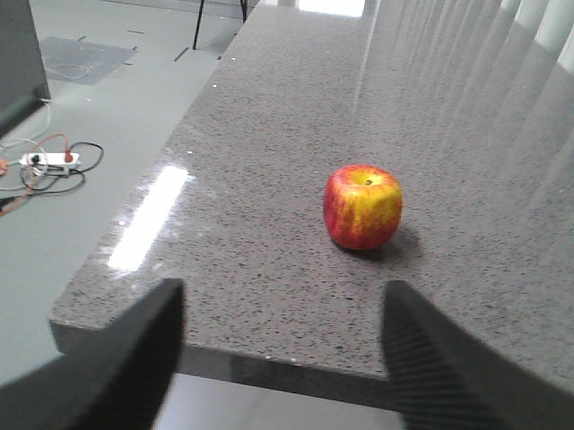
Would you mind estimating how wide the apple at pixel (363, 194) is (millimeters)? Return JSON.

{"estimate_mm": 69}

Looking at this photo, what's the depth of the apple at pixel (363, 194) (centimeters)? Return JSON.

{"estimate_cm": 37.0}

